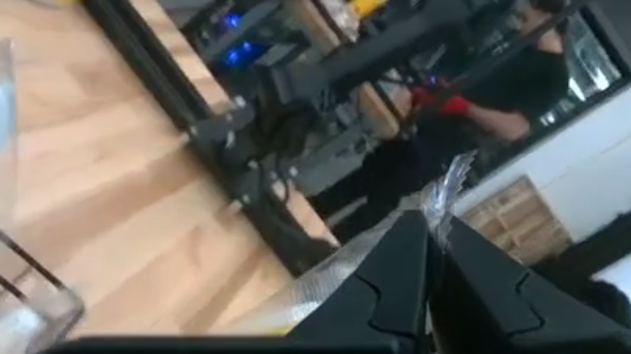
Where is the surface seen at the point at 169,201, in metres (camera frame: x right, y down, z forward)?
(-0.156, 0.025, 0.579)

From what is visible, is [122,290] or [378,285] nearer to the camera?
[378,285]

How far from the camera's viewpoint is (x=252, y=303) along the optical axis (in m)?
0.590

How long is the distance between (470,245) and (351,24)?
232.7cm

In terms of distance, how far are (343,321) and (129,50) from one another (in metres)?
0.674

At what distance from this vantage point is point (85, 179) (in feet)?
1.633

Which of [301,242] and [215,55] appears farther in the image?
[215,55]

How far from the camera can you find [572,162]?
4.523 metres

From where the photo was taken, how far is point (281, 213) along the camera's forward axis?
0.708m

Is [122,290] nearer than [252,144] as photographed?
Yes

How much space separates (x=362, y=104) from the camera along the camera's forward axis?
1844 mm

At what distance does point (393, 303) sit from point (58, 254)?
42.2cm

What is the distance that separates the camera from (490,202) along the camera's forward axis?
5011mm

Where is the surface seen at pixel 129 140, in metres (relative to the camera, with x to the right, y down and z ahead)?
(-0.201, -0.041, 0.581)

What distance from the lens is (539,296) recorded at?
6.5cm

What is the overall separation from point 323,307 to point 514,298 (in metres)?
0.025

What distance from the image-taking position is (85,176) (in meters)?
0.499

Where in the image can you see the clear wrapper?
(454, 174)
